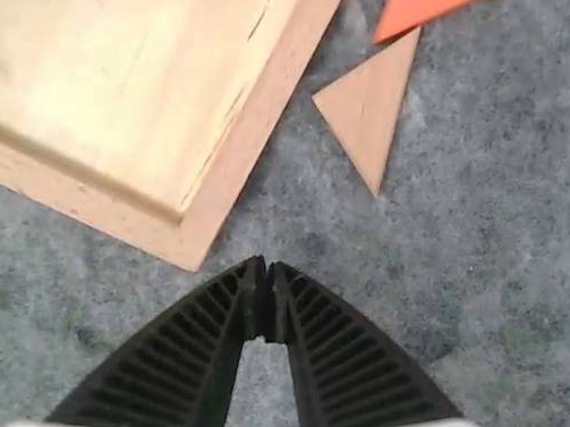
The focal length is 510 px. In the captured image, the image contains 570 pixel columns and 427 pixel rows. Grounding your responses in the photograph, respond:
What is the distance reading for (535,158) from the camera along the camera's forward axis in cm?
15.7

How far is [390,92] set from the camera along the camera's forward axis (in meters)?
0.140

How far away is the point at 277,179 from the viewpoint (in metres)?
0.148

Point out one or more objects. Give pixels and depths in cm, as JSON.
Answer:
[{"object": "brown triangle", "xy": [371, 114], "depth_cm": 14.0}]

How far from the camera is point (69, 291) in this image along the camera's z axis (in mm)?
147

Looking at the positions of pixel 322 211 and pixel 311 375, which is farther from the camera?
pixel 322 211

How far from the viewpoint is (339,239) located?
15.4 cm

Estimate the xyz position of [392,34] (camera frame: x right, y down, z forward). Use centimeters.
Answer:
(3.0, -5.0, 14.0)

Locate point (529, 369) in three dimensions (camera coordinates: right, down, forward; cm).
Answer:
(8.1, 5.2, 16.9)

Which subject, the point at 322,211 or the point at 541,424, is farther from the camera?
the point at 541,424

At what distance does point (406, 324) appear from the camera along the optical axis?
0.161 meters

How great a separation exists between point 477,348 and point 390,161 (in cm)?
6.8

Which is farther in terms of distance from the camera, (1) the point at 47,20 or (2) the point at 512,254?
(2) the point at 512,254

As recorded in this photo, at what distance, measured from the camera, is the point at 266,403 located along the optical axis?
16.0cm

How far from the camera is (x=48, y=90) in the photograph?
135 mm

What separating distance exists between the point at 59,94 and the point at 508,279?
14.3 centimetres

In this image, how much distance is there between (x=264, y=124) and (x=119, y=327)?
0.072m

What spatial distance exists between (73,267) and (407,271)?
98 mm
